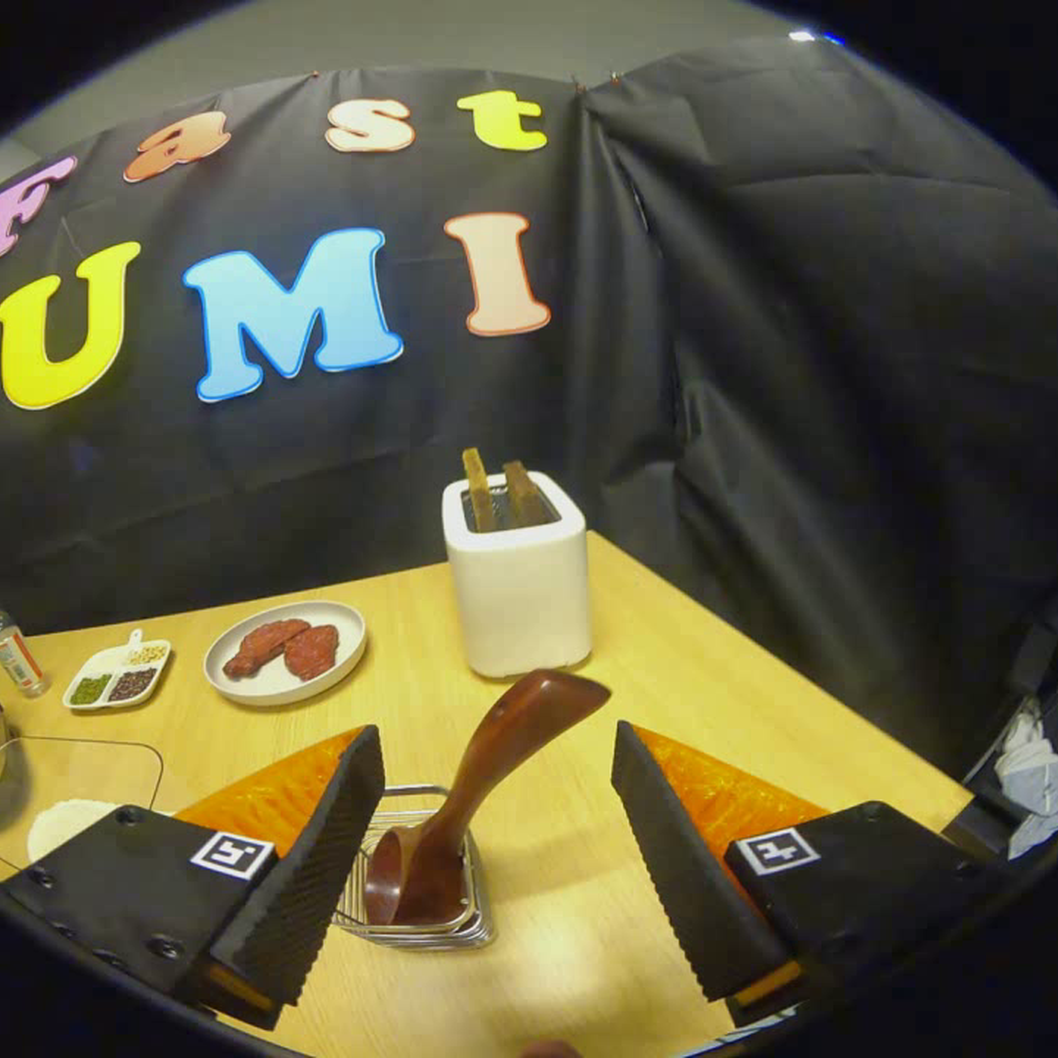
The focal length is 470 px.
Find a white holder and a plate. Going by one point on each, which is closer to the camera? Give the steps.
White holder: pixel (522, 567), depth ≈ 38.2 cm
Plate: pixel (274, 688), depth ≈ 44.4 cm
Comparison: 38.2 < 44.4
Closer to the camera: white holder
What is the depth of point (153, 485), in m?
0.636
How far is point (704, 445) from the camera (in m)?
0.840
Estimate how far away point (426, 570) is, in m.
0.725
